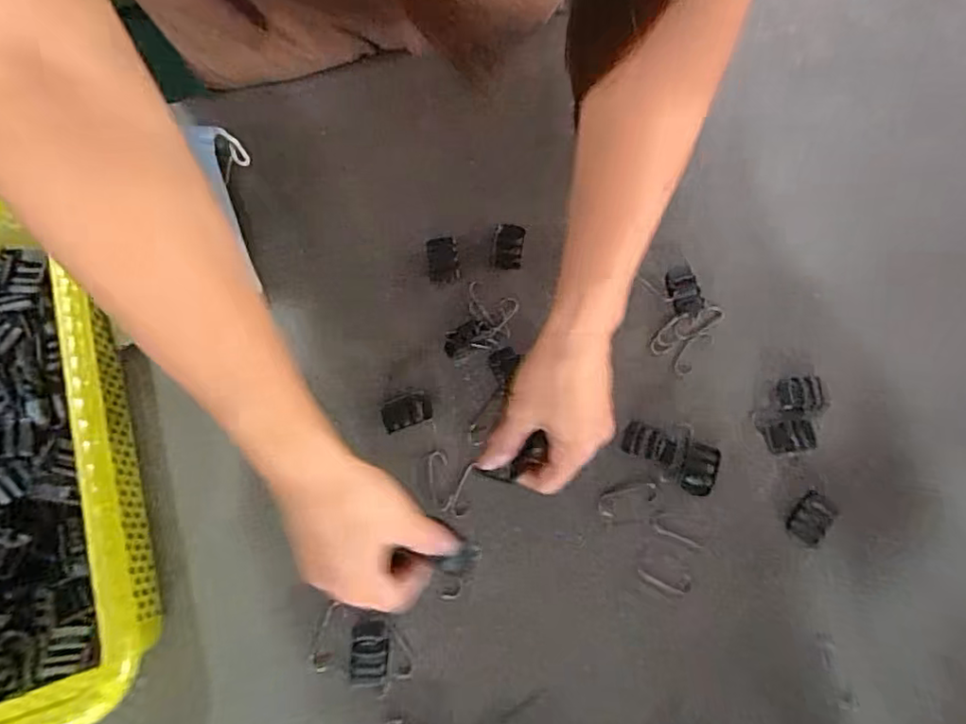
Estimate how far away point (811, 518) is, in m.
0.432
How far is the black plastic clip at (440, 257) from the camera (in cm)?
48.2
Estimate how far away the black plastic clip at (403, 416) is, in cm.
45.4
